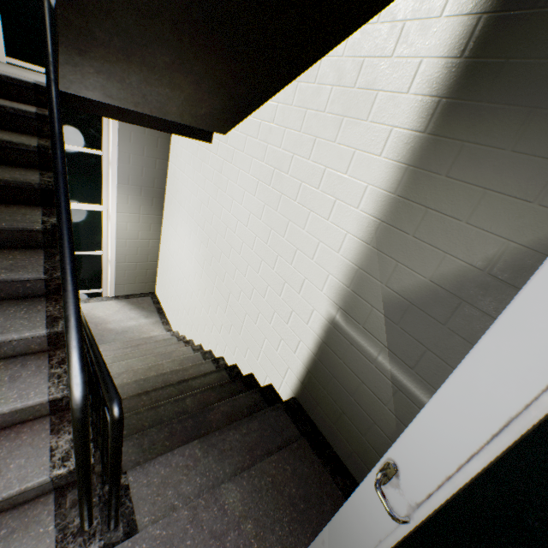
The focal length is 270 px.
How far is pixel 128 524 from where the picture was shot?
1.43 m

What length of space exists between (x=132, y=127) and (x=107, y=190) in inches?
44.4

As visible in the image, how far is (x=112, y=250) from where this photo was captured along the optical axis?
16.4ft

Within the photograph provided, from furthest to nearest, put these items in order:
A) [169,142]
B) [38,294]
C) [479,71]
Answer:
1. [169,142]
2. [38,294]
3. [479,71]

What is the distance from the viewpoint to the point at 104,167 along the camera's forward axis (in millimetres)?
4402

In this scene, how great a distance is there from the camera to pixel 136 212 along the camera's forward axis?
4887 millimetres

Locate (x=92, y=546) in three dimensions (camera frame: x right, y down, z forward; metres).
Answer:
(-0.81, 1.21, 1.21)

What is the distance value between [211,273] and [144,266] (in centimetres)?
258

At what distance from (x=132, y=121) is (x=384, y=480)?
11.6ft

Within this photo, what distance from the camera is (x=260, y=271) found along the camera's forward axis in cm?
275

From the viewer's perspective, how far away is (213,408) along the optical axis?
2.31 metres

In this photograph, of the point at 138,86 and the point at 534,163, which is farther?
the point at 138,86

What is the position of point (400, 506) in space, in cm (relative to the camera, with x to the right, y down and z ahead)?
(46, 84, 99)

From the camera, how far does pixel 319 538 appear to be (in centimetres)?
139

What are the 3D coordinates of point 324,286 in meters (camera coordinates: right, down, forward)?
(0.39, 0.09, 2.09)

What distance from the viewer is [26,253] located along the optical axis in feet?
5.65

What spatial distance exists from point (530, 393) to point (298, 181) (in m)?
1.94

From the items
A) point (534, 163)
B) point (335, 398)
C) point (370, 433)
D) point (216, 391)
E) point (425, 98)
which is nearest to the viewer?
point (534, 163)

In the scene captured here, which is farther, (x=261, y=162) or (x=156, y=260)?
(x=156, y=260)

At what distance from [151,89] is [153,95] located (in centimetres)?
9

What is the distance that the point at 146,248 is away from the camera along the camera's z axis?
5344mm

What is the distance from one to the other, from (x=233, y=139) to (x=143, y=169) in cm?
236
